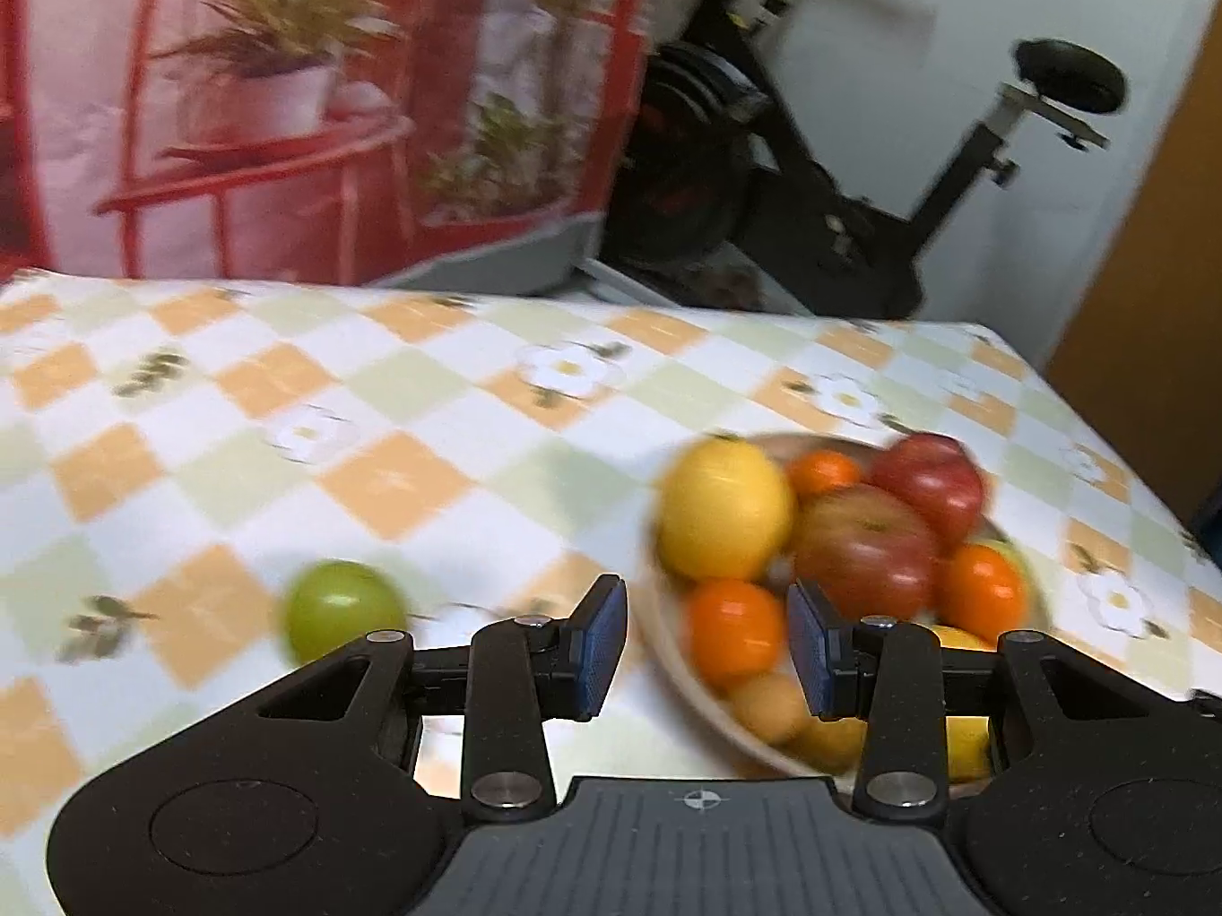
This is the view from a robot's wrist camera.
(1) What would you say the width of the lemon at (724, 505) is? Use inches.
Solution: about 2.1 inches
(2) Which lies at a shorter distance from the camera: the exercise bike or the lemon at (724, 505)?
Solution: the lemon
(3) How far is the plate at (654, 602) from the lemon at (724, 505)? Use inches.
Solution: about 1.8 inches
